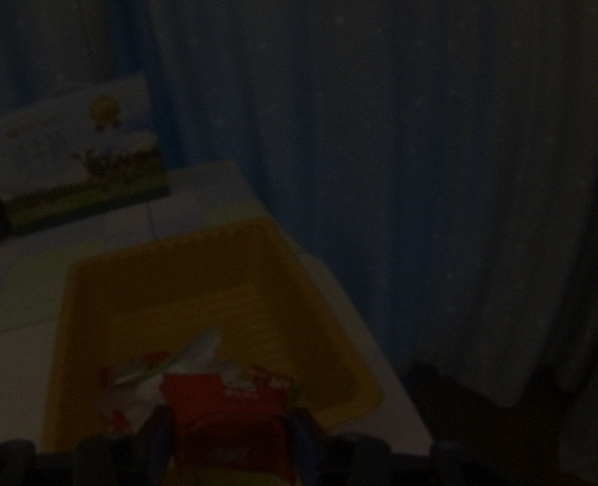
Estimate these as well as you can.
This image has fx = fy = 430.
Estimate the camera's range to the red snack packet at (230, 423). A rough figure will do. About 12cm
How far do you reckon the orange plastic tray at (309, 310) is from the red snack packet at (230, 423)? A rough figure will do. About 22cm
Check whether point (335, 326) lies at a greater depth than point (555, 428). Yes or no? No
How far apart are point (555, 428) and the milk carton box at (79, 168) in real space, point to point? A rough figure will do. About 140cm
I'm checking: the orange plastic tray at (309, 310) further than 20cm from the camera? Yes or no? Yes
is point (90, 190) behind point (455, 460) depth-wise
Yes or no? Yes
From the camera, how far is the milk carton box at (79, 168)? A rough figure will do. About 63cm
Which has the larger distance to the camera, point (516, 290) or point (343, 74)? Point (516, 290)
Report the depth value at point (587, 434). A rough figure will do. About 95cm
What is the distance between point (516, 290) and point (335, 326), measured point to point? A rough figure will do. About 89cm
